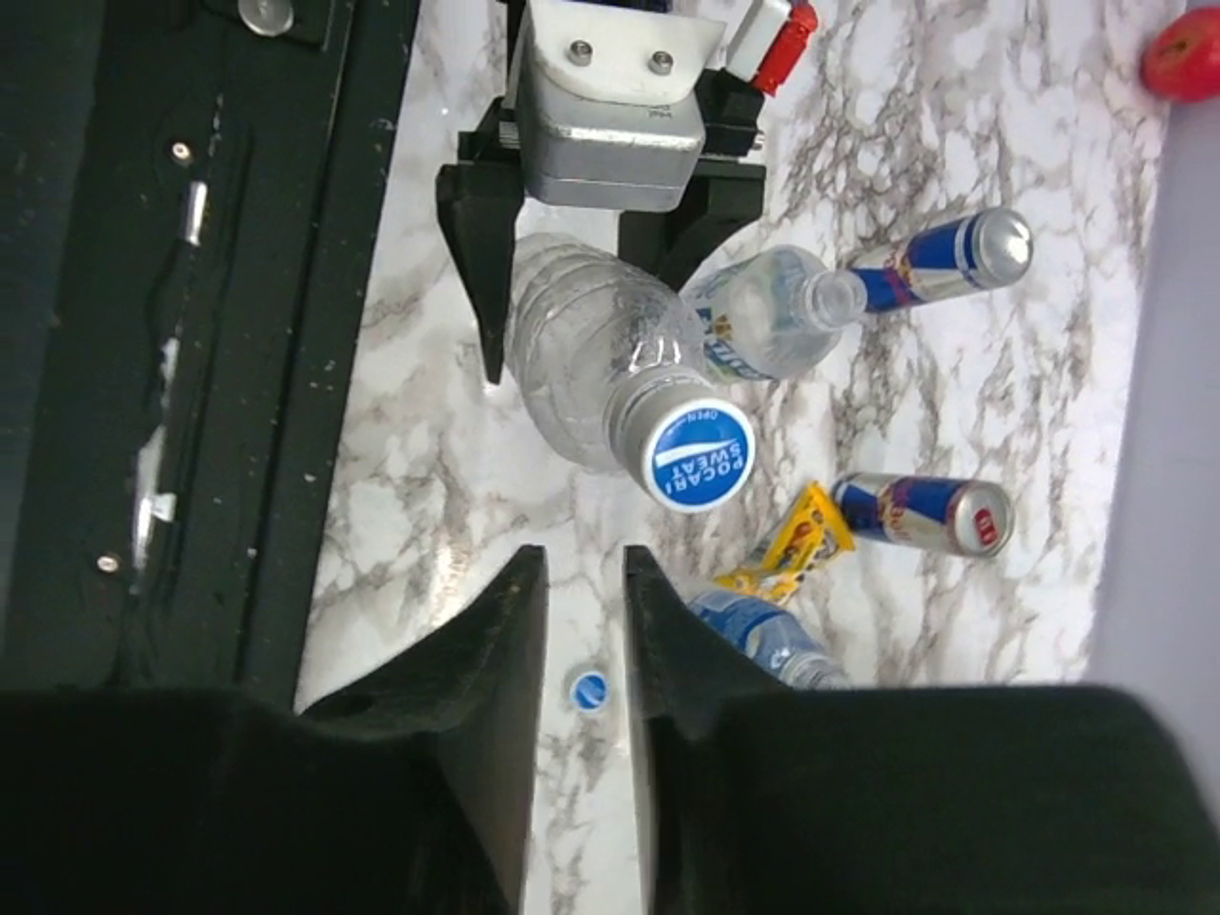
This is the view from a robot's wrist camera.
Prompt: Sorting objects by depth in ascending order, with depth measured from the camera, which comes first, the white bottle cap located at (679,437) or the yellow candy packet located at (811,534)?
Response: the white bottle cap

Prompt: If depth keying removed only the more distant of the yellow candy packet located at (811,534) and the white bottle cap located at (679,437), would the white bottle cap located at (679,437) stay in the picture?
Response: yes

